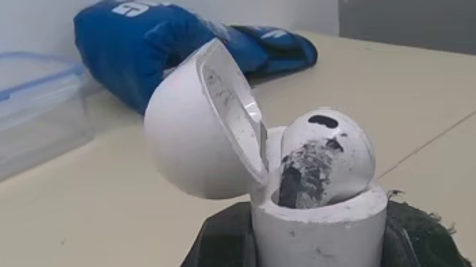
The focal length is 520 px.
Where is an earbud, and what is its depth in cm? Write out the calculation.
Location: (328, 160)
Edge pixels: (282, 158), (373, 158)
Size in pixels = 373 − 282 = 91 px
Actual size ≈ 1.4 cm
Distance from the camera = focal length × actual size / size in pixels = 520 × 1.4 / 91 = 8.0 cm
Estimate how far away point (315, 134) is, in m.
0.077
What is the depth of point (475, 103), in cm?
53.2
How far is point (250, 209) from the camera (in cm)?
8.1
